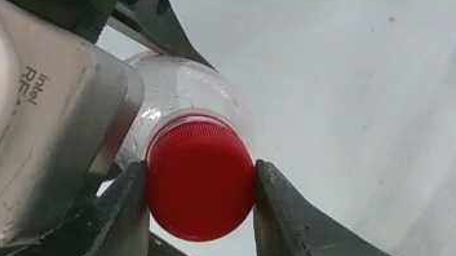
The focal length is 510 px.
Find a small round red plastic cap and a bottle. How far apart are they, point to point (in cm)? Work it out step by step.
Small round red plastic cap: at (202, 167), depth ≈ 13.2 cm
Bottle: at (190, 128), depth ≈ 13.8 cm
Offset across the image ≈ 1.1 cm
Depth offset = 13.8 − 13.2 = 0.6 cm
Distance = √(offset across the image² + depth offset²) = √(1.1² + 0.6²) = 1.3 cm
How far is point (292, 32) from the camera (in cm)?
41.2
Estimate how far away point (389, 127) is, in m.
0.387
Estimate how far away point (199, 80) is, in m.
0.193
